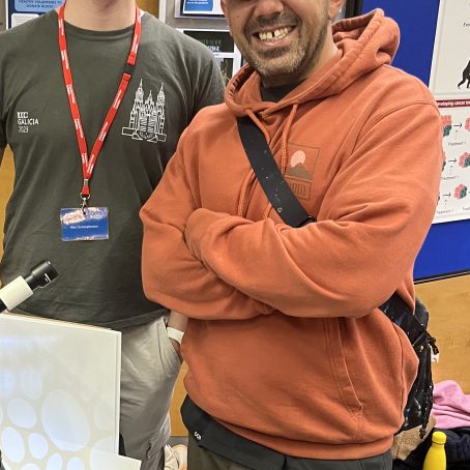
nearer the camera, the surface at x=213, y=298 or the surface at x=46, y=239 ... The surface at x=213, y=298
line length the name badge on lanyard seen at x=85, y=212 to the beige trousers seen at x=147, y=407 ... 1.2 ft
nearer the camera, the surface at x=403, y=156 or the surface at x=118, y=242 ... The surface at x=403, y=156
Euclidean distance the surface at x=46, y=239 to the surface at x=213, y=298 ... 1.2 ft
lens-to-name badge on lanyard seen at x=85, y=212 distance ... 5.3 ft
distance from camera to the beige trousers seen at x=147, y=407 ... 5.6 ft
